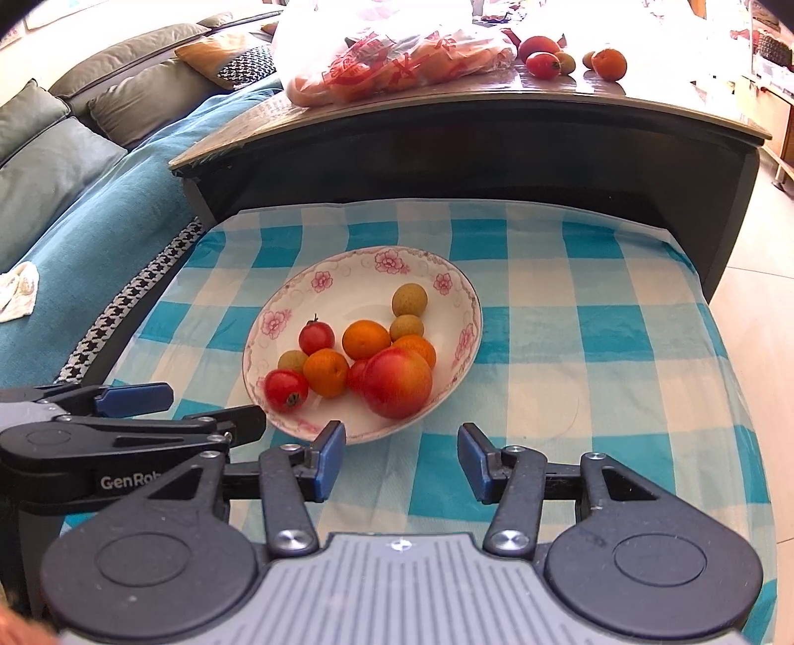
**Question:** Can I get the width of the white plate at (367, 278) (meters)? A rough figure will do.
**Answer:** around 0.18 meters

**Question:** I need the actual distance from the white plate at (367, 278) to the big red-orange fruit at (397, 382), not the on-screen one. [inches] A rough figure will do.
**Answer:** around 6 inches

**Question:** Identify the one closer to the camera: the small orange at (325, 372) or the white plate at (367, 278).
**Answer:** the small orange

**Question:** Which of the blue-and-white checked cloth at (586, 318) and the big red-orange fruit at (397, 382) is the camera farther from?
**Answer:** the blue-and-white checked cloth

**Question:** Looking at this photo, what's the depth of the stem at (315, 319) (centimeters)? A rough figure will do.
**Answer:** around 30 centimeters

